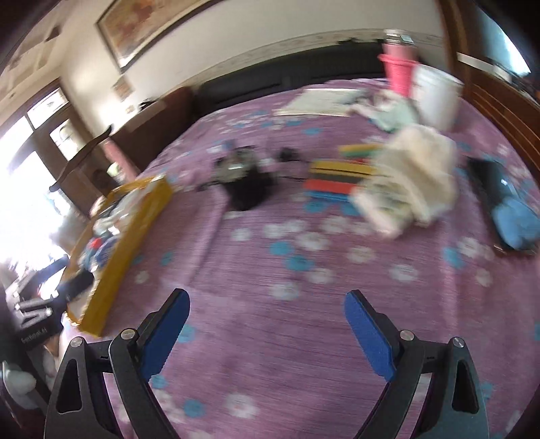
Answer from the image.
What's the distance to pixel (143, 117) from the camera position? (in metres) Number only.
1.193
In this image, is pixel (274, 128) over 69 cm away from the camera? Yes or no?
no
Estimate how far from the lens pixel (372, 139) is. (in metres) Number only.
0.270
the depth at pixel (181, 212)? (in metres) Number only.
0.318
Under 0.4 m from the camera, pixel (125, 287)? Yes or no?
yes
